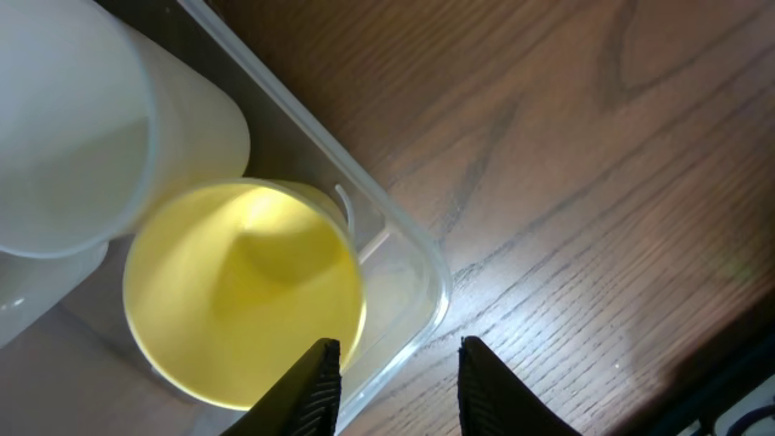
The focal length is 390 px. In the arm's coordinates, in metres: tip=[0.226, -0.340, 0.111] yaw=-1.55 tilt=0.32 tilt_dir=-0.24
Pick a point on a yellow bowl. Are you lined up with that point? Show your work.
Yellow bowl: at (244, 276)
Spot straight below the gripper: (369, 248)
Offset right in the image ~ -0.058 m
Offset up in the image ~ -0.005 m
Image right, in the arm's axes = (cos(yaw), sin(yaw)) = (cos(-1.55), sin(-1.55)) = (0.021, -1.000)
Image up, in the arm's axes = (-sin(yaw), cos(yaw)) = (1.000, 0.021)
Move = offset right * image right + offset up * image up = -0.058 * (0.021, -1.000) + (-0.005) * (1.000, 0.021) = (-0.006, 0.058) m
New position = tip + move = (0.226, -0.340) + (-0.006, 0.058) = (0.220, -0.282) m
Length of the move = sqrt((-0.006)**2 + 0.058**2) = 0.058 m
Lined up (within 0.02 m)? 0.058 >= 0.02, so no
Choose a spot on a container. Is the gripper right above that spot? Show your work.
Container: at (122, 131)
Spot straight below the gripper: (369, 248)
Offset right in the image ~ -0.073 m
Offset up in the image ~ 0.056 m
Image right, in the arm's axes = (cos(yaw), sin(yaw)) = (cos(-1.55), sin(-1.55)) = (0.021, -1.000)
Image up, in the arm's axes = (-sin(yaw), cos(yaw)) = (1.000, 0.021)
Move = offset right * image right + offset up * image up = -0.073 * (0.021, -1.000) + 0.056 * (1.000, 0.021) = (0.054, 0.074) m
New position = tip + move = (0.226, -0.340) + (0.054, 0.074) = (0.280, -0.266) m
Length of the move = sqrt(0.054**2 + 0.074**2) = 0.092 m
Lined up (within 0.02 m)? 0.092 >= 0.02, so no
